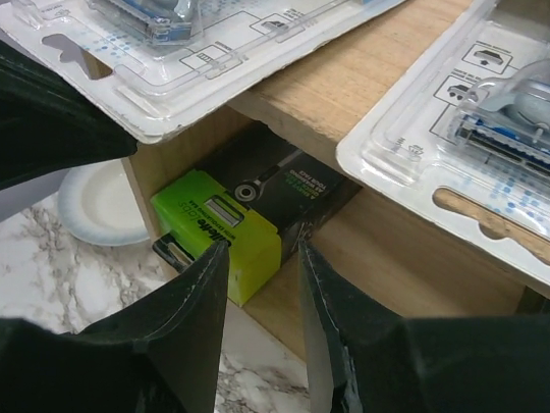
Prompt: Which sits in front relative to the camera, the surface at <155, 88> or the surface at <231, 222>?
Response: The surface at <155, 88> is closer.

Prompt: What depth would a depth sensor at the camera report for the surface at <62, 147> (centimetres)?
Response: Roughly 13.6 centimeters.

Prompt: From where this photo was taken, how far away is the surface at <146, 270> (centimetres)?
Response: Roughly 57.0 centimeters from the viewpoint.

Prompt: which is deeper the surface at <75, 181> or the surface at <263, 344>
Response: The more distant is the surface at <75, 181>.

